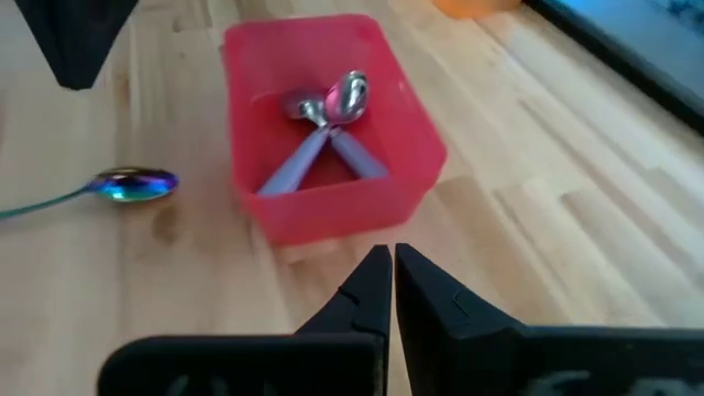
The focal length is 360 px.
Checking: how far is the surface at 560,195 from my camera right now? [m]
0.286
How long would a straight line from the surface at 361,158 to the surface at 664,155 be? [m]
0.280
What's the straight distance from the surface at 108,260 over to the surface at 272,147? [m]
0.141
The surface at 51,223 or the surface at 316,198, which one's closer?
surface at 316,198
